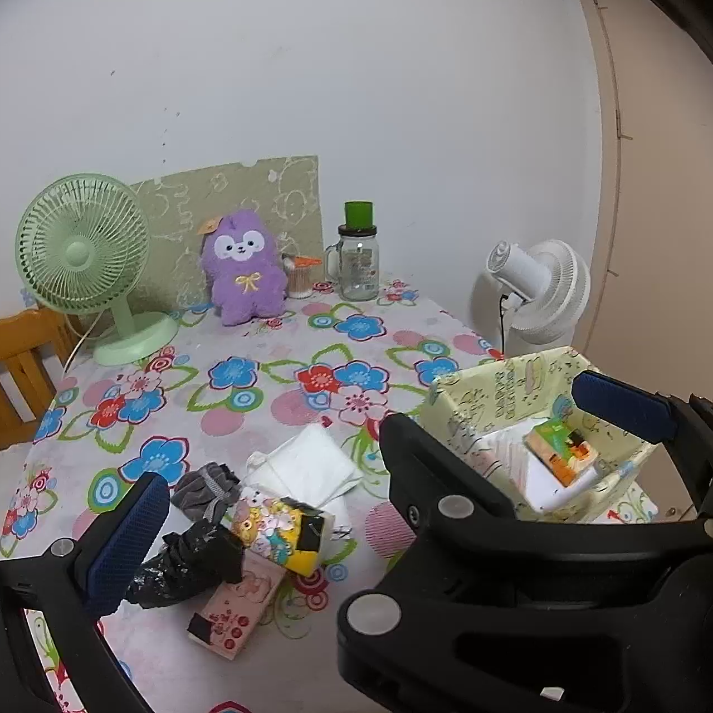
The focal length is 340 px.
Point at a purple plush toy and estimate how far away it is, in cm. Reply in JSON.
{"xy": [240, 256], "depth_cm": 56.7}
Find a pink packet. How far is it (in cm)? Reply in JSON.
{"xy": [227, 621], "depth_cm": 19.9}
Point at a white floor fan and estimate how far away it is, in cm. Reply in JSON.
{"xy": [549, 281], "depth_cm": 66.3}
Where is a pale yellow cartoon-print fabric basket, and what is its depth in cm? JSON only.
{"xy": [475, 402], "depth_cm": 28.8}
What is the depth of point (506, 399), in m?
0.30
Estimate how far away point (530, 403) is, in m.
0.31
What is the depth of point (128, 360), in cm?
52.5
